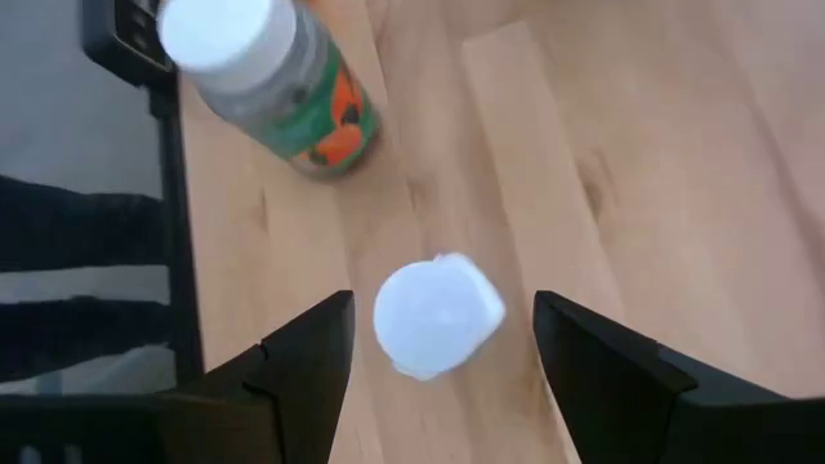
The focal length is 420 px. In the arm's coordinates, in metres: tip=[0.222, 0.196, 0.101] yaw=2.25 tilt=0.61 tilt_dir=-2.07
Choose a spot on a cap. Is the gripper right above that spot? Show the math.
Cap: pixel (437, 316)
Going straight down, the gripper lands at: (469, 308)
Offset right in the image ≈ -0.010 m
Offset up in the image ≈ -0.003 m
Image right, in the arm's axes = (cos(yaw), sin(yaw)) = (cos(2.25), sin(2.25)) = (-0.628, 0.778)
Image up, in the arm's axes = (-sin(yaw), cos(yaw)) = (-0.778, -0.628)
Move = offset right * image right + offset up * image up = -0.010 * (-0.628, 0.778) + (-0.003) * (-0.778, -0.628) = (0.009, -0.006) m
Goal = tip + move = (0.222, 0.196) + (0.009, -0.006) = (0.231, 0.190) m
Distance to move = sqrt(0.009^2 + (-0.006)^2) = 0.011 m
Lined up (within 0.02 m)? 0.011 < 0.02, so yes
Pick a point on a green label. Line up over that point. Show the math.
Green label: pixel (310, 114)
Going straight down, the gripper lands at: (469, 308)
Offset right in the image ≈ -0.072 m
Offset up in the image ≈ 0.086 m
Image right, in the arm's axes = (cos(yaw), sin(yaw)) = (cos(2.25), sin(2.25)) = (-0.628, 0.778)
Image up, in the arm's axes = (-sin(yaw), cos(yaw)) = (-0.778, -0.628)
Move = offset right * image right + offset up * image up = -0.072 * (-0.628, 0.778) + 0.086 * (-0.778, -0.628) = (-0.022, -0.110) m
Goal = tip + move = (0.222, 0.196) + (-0.022, -0.110) = (0.200, 0.086) m
Distance to move = sqrt((-0.022)^2 + (-0.110)^2) = 0.112 m
Lined up to begin with (within 0.02 m)? 0.112 >= 0.02, so no
